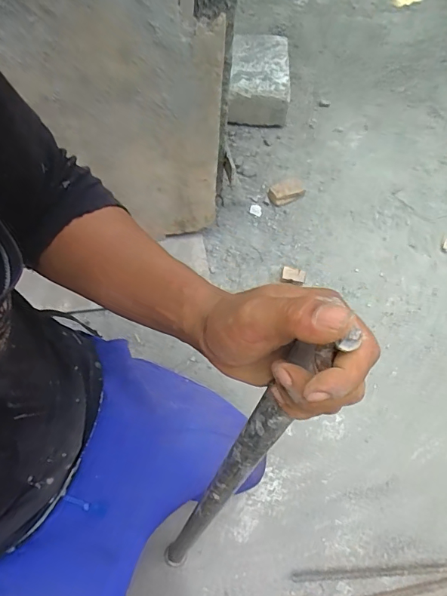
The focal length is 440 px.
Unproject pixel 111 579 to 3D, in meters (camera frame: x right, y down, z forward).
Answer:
(-0.125, 0.316, 0.489)

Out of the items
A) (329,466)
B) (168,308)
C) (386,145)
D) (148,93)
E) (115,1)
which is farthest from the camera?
(386,145)

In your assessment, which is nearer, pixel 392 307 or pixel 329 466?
pixel 329 466

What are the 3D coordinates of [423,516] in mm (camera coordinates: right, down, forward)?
(359, 392, 782)

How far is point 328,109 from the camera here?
1310 mm

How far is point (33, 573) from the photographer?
1.500 ft

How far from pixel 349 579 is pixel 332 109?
119.2 centimetres

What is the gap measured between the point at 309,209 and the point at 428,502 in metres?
0.69

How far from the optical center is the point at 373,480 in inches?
31.86

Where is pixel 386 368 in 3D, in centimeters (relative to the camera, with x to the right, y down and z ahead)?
(33.3, 14.4, 89.0)

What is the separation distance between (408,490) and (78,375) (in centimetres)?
64.0

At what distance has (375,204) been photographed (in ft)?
3.80

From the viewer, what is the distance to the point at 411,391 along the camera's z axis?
0.88 metres

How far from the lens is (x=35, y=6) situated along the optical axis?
0.58m

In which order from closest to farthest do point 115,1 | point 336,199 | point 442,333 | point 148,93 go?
point 115,1 < point 148,93 < point 442,333 < point 336,199

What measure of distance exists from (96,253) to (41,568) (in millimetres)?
353

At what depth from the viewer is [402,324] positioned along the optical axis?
0.97 m

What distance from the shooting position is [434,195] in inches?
45.82

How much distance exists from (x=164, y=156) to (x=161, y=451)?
0.53 meters

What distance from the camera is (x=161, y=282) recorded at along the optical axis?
325 mm

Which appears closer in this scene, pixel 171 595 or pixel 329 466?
pixel 171 595

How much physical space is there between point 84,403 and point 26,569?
0.17 metres

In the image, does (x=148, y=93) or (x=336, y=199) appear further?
(x=336, y=199)
